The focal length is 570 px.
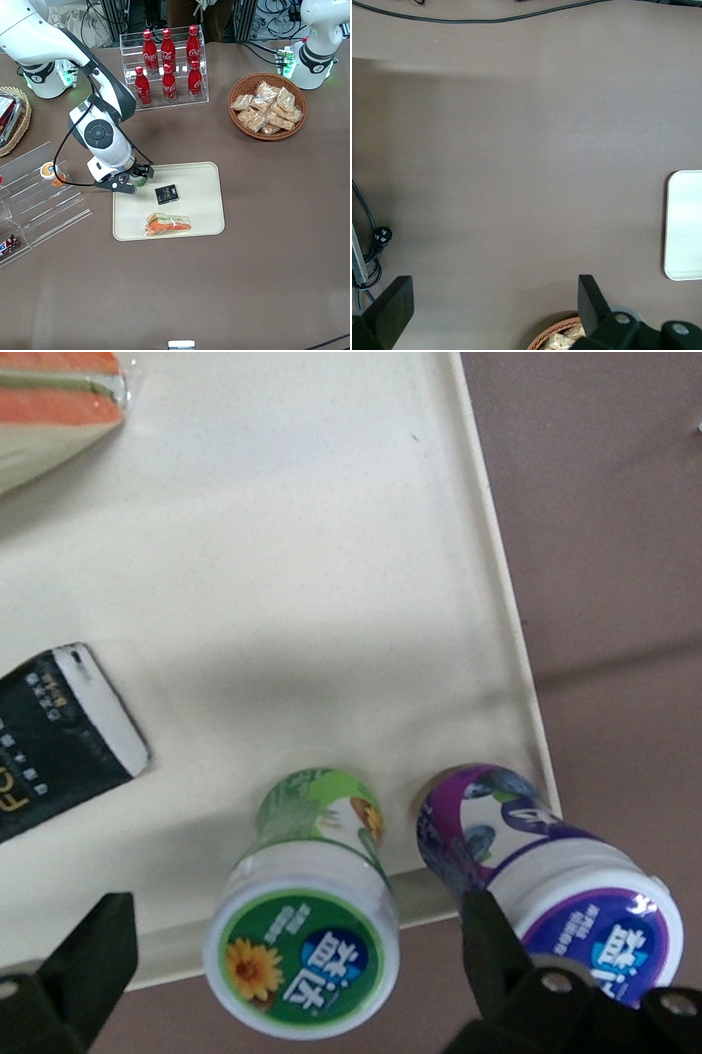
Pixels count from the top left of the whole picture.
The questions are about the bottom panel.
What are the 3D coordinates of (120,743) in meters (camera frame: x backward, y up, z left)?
(-0.205, -0.015, 0.085)

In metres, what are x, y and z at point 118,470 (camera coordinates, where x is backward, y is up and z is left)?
(-0.202, 0.084, 0.084)

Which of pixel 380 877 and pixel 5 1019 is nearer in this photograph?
pixel 5 1019

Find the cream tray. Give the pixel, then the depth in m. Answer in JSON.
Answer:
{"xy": [306, 572], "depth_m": 0.210}

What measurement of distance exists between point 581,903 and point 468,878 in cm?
3.6

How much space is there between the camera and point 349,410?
196 mm

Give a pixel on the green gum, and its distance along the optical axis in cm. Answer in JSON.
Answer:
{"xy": [306, 939], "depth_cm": 15.0}

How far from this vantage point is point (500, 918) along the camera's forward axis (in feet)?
0.392

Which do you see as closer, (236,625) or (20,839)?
(236,625)

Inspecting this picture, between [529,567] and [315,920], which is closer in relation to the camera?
[315,920]

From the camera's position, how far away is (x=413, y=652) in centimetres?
21.7

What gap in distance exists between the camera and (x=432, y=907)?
234mm

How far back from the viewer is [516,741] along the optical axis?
22.4cm

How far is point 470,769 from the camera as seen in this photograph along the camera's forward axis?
0.219 meters

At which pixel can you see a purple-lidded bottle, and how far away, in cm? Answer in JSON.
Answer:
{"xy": [553, 895], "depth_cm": 13.4}

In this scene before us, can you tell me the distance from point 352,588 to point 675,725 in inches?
5.43

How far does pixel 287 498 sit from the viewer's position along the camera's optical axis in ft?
0.669

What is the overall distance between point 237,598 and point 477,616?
91mm

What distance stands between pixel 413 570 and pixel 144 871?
0.170m

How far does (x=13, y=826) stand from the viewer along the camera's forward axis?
0.206 metres
